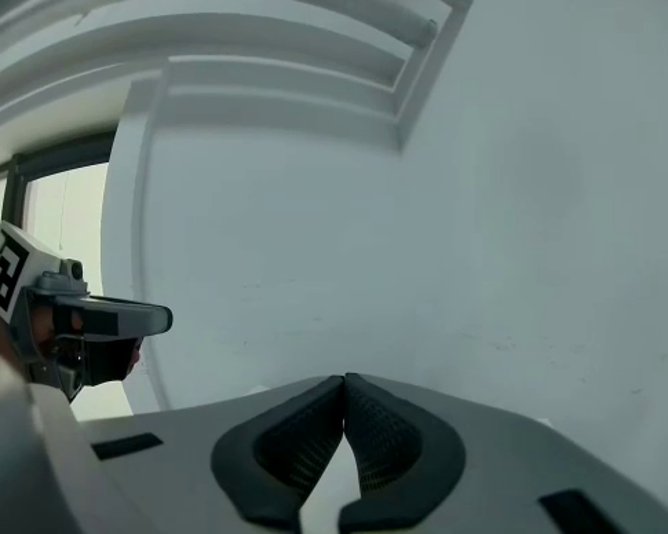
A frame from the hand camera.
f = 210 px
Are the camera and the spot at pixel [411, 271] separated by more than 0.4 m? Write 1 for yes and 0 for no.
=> 1
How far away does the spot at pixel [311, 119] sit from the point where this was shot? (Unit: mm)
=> 674 mm.
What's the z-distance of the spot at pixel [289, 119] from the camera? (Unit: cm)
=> 64.5 cm.
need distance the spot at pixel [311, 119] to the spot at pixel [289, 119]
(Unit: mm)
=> 82 mm.
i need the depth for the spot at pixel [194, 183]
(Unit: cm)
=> 54.6 cm.
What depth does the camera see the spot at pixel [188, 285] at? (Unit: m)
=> 0.544 m.
